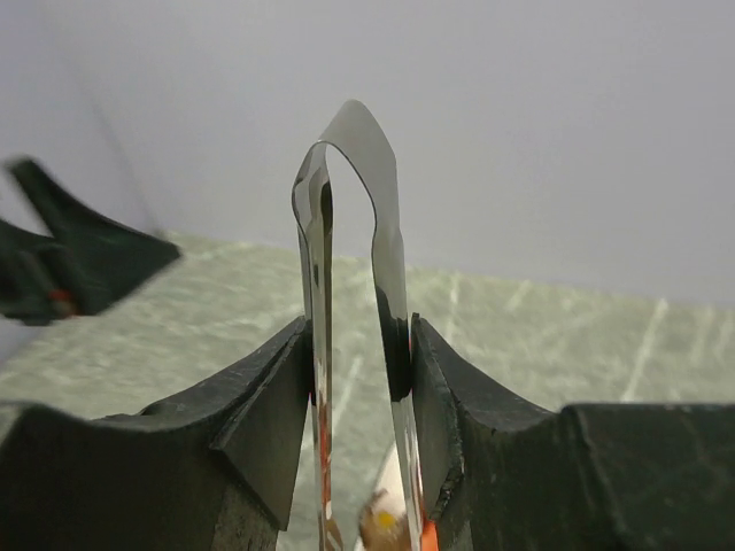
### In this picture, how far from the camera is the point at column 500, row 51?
43 cm

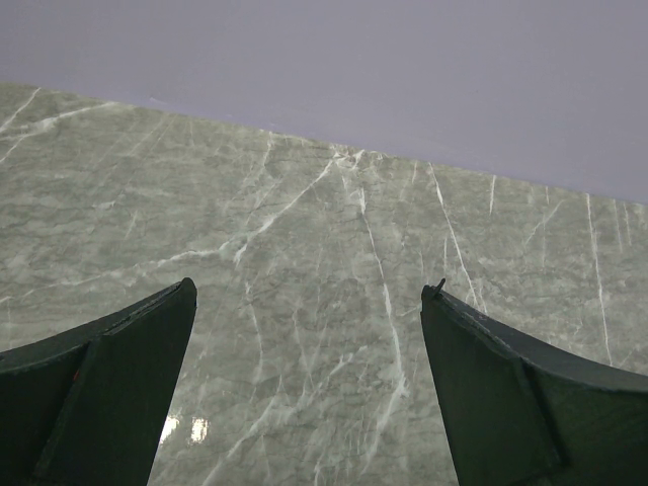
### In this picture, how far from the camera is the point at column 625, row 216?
54 cm

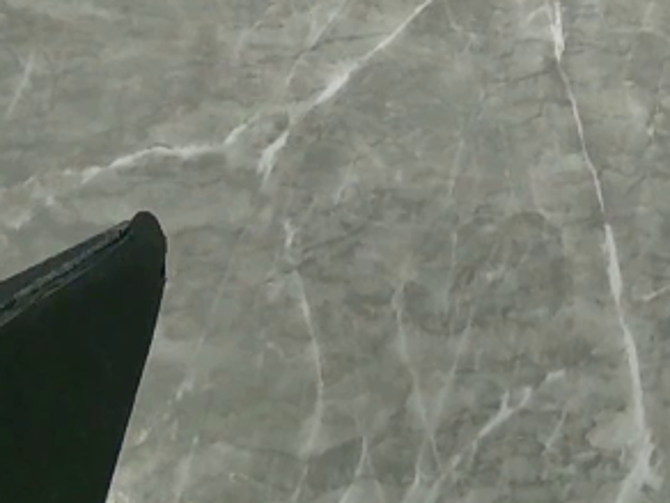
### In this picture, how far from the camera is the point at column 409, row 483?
32 cm

